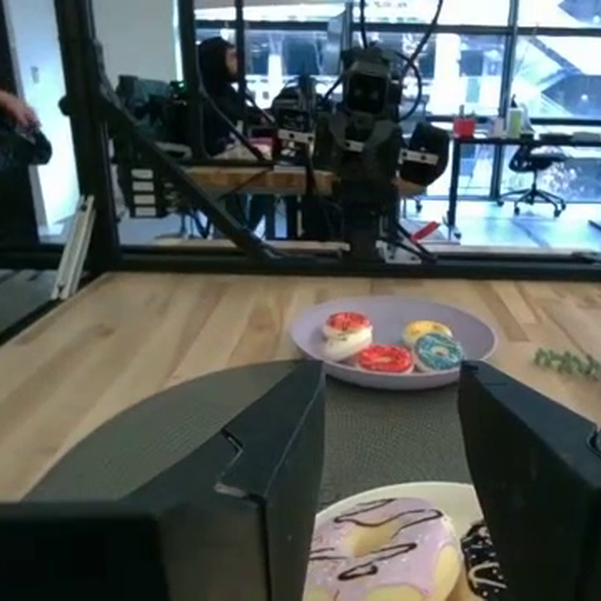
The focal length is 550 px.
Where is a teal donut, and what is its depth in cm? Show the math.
Location: (438, 349)
Endpoints: (413, 353), (463, 353)
Apparent size = 463 − 413 = 50 px
Physical size ≈ 4.5 cm
Depth = focal length × physical size ÷ apparent size = 550 × 4.5 ÷ 50 = 49.5 cm
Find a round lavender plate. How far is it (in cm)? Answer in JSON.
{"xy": [389, 311], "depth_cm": 60.4}
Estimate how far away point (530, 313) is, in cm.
65.0
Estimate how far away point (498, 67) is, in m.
4.26
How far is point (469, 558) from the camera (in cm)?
26.9
